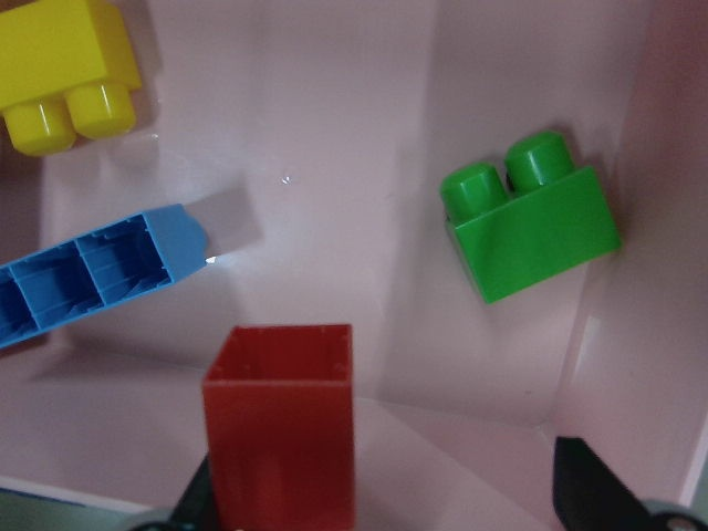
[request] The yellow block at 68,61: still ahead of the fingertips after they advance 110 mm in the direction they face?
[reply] nope
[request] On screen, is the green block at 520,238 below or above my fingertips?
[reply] above
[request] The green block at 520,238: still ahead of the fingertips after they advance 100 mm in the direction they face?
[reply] nope
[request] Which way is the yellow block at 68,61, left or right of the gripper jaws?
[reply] left
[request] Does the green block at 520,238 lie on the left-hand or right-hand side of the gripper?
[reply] right
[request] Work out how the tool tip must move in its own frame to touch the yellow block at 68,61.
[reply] left: 136 mm, then up: 141 mm, then forward: 72 mm
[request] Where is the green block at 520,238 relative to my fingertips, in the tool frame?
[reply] right: 59 mm, then up: 65 mm, then forward: 67 mm
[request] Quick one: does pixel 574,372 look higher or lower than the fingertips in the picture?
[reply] higher
